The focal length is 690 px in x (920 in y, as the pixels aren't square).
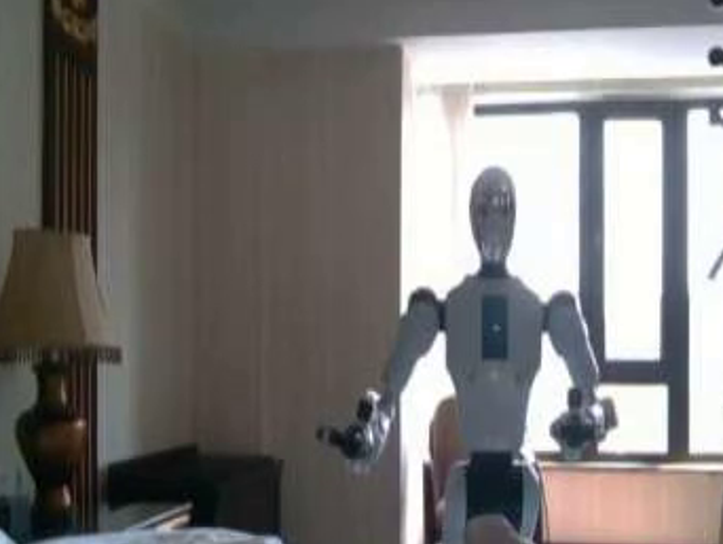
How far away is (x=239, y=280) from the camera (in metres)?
3.913

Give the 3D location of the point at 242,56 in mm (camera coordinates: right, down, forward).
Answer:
(-637, -875, 4016)

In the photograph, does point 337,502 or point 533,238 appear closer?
point 337,502

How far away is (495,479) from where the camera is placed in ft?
6.361

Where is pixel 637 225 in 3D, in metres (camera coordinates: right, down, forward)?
(1.922, -0.248, 4.623)

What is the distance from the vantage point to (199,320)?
3934mm

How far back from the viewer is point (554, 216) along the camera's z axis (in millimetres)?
4641

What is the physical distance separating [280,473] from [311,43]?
1731 millimetres

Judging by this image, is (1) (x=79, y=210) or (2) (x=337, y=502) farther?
(2) (x=337, y=502)

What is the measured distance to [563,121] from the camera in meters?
4.717

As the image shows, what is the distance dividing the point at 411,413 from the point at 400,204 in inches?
33.95

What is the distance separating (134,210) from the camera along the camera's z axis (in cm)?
340.4

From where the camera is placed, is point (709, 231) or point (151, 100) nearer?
point (151, 100)

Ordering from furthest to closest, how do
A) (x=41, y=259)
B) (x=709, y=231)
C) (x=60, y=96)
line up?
(x=709, y=231) > (x=60, y=96) > (x=41, y=259)

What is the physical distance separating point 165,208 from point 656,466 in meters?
3.161

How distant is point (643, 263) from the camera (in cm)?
458.9

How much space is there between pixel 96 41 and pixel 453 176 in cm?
228.6

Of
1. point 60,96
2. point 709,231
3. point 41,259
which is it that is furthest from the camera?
point 709,231

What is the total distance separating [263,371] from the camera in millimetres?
3831

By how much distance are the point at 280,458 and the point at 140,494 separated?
935mm

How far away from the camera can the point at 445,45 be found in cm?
381.2

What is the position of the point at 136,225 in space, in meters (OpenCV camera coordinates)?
(-1.038, -0.150, 3.420)

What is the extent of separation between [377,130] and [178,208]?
3.600 feet
